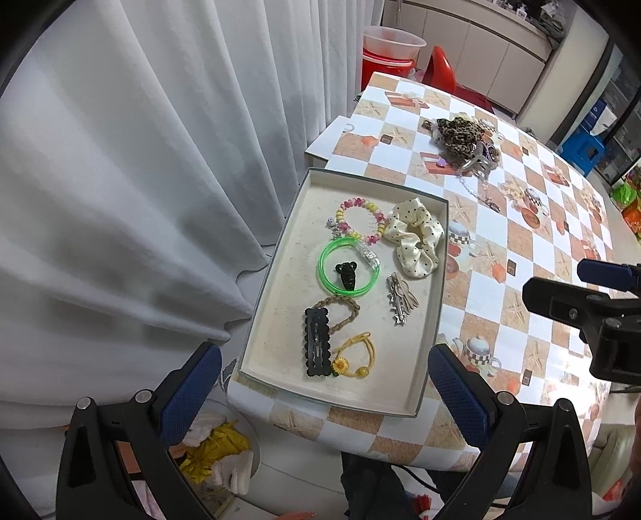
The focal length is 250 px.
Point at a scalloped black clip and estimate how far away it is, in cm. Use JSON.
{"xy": [317, 324], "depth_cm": 29.0}
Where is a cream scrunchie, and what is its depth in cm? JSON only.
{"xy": [417, 255], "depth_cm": 30.1}
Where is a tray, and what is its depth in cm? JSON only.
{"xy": [272, 358], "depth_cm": 29.2}
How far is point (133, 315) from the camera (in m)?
0.376
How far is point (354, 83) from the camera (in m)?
0.916
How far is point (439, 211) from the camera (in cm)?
33.4
